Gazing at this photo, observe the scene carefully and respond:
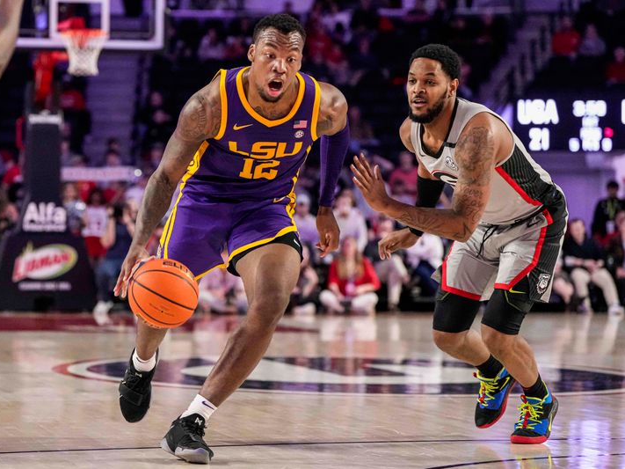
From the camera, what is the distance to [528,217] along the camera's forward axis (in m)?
9.75

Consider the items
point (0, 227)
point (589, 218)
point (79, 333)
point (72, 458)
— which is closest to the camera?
point (72, 458)

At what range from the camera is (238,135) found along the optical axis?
9.02 m

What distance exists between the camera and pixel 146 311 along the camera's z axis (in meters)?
8.52

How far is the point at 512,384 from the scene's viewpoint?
10.1 metres

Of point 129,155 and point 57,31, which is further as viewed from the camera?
point 129,155

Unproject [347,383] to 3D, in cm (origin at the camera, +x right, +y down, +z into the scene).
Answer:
(24, 100, 1298)

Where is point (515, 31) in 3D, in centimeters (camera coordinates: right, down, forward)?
(408, -408, 3864)

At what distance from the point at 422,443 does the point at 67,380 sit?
4405 mm

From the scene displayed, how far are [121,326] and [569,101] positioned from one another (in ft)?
29.0

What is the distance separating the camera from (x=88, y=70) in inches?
881

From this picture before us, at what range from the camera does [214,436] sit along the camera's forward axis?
929 cm

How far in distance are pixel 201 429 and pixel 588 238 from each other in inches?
760

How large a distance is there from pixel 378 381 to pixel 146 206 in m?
4.76

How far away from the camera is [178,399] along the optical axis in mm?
11430

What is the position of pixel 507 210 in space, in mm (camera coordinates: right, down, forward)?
(979, -119, 9661)

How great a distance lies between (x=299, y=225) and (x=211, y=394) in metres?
17.3

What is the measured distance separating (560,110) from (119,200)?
20.6 ft

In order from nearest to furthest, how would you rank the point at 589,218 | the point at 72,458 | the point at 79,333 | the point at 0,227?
the point at 72,458, the point at 79,333, the point at 0,227, the point at 589,218

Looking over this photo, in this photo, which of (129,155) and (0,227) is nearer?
(0,227)

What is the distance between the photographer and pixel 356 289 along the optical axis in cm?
2541

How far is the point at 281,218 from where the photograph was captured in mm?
9320
